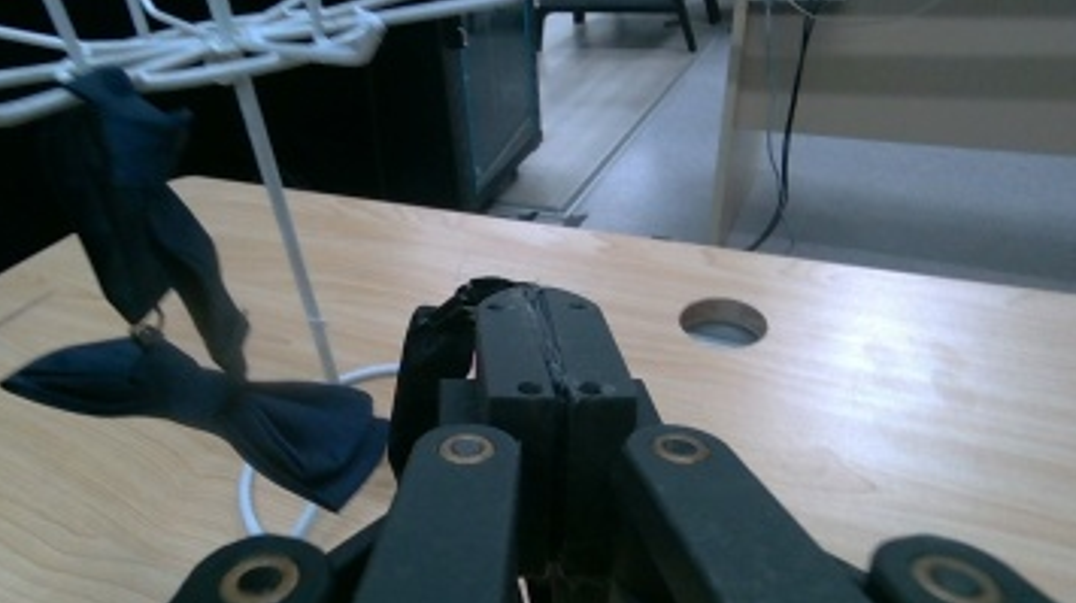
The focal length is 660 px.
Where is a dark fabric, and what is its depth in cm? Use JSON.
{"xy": [304, 431], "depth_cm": 20.1}
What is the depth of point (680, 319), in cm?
40.0
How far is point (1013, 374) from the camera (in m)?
0.33
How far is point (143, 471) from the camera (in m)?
0.34
